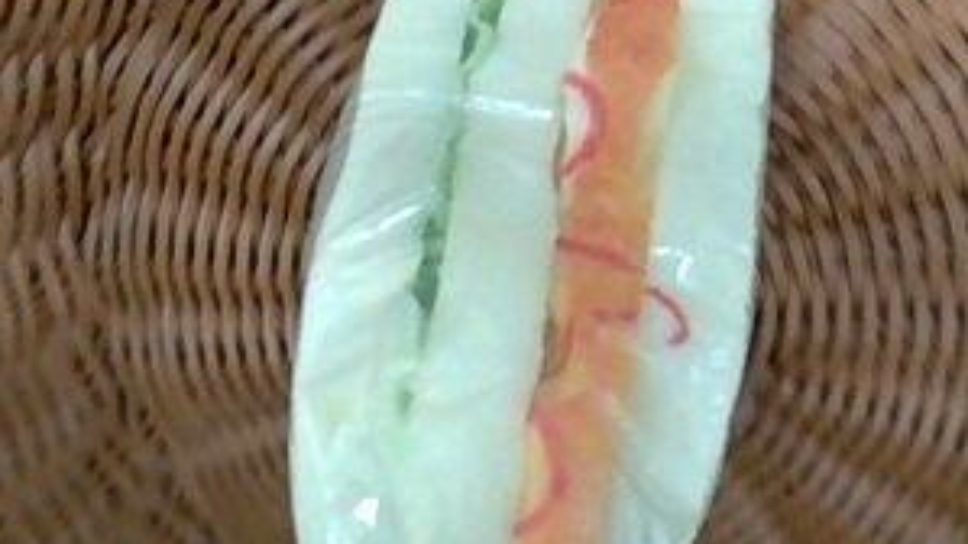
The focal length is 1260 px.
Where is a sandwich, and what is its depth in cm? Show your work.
Location: (542, 322)
Edge pixels: (298, 332), (738, 387)
Apparent span = √((738 − 298)² + (387 − 332)²) = 443 px
True span ≈ 5.3 cm
Depth = focal length × true span ÷ apparent span = 1260 × 5.3 ÷ 443 = 15.1 cm
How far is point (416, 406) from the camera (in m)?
0.143
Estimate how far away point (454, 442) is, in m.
0.141
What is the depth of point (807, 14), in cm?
23.8
